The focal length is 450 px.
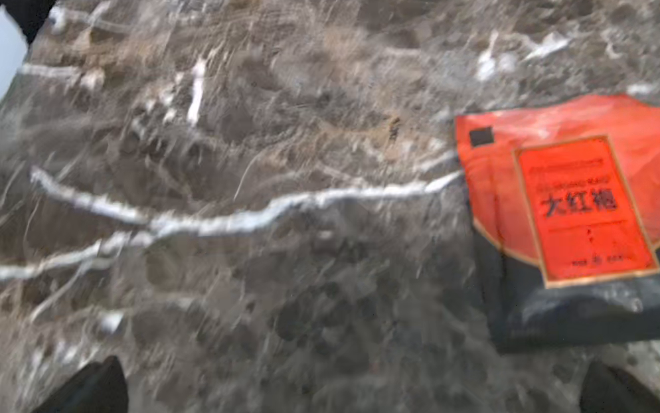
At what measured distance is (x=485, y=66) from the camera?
0.20 meters

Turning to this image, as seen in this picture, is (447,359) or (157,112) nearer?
(447,359)

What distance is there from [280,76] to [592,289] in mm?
163

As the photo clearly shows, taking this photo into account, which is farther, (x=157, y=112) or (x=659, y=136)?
(x=157, y=112)

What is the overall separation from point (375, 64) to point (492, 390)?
13.9 cm

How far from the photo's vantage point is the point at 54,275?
21.7 cm

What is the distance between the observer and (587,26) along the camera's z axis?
0.19 metres

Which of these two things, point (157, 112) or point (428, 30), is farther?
point (157, 112)

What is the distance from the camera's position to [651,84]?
0.17 meters

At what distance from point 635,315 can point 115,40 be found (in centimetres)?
29.0

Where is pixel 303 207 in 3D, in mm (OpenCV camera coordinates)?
(-11, -1, 195)

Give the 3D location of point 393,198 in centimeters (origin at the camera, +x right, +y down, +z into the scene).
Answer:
(2.7, -0.4, 18.5)

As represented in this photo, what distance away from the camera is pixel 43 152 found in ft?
0.81

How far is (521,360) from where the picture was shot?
6.00 inches

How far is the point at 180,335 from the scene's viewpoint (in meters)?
0.19

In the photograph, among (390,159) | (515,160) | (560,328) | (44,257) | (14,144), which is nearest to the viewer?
(560,328)

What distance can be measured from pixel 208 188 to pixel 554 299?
0.490 feet

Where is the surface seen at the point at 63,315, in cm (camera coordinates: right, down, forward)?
(-11.1, 4.1, 20.8)

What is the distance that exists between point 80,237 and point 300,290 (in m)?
0.11

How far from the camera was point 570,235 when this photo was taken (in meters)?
0.16

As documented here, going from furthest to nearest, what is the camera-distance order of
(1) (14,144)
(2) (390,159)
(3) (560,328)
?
(1) (14,144) → (2) (390,159) → (3) (560,328)

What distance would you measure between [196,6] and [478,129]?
0.18 metres

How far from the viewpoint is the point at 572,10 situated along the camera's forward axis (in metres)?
0.19
